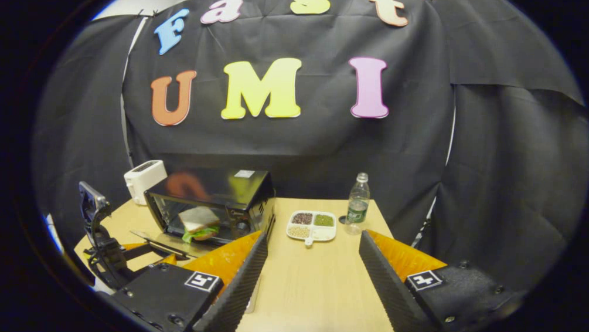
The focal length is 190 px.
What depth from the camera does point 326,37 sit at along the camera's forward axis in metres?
0.61

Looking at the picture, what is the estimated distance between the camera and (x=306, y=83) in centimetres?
69.6

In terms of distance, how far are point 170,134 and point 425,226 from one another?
58.75 inches

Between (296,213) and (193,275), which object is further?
(296,213)

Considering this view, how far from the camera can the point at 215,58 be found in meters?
0.67

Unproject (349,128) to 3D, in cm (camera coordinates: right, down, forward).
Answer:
(22.0, -17.3, 71.9)

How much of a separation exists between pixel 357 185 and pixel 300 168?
346 millimetres

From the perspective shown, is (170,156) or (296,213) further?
(170,156)

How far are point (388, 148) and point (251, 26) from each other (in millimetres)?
891

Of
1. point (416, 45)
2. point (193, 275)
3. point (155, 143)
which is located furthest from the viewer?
point (155, 143)

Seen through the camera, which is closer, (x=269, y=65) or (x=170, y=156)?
(x=269, y=65)

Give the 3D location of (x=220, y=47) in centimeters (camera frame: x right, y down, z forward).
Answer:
(-36.0, -61.1, 64.8)

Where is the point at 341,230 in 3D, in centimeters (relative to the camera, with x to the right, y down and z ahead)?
(15.1, 24.1, 56.6)

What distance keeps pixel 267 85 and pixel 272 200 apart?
1.715 ft

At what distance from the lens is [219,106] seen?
0.75 m

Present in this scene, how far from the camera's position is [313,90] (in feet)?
2.30

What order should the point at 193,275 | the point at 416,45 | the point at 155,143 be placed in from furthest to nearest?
the point at 155,143 > the point at 416,45 > the point at 193,275

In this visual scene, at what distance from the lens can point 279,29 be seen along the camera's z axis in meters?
0.61

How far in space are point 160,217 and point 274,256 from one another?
0.37 m

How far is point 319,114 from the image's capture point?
0.73 meters

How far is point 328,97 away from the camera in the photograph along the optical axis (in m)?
0.70

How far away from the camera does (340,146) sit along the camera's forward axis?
0.75 m

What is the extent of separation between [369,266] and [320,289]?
337 mm
